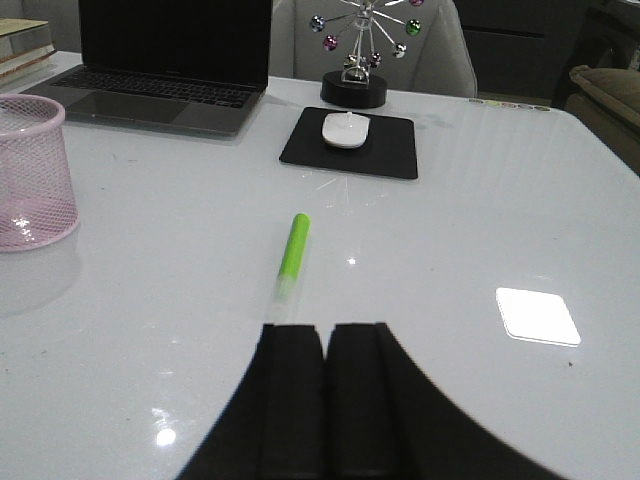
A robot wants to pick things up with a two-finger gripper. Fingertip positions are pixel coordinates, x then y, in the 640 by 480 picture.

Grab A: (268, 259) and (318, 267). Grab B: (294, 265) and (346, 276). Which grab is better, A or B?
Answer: A

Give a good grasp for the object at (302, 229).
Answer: [[273, 250], [316, 256]]

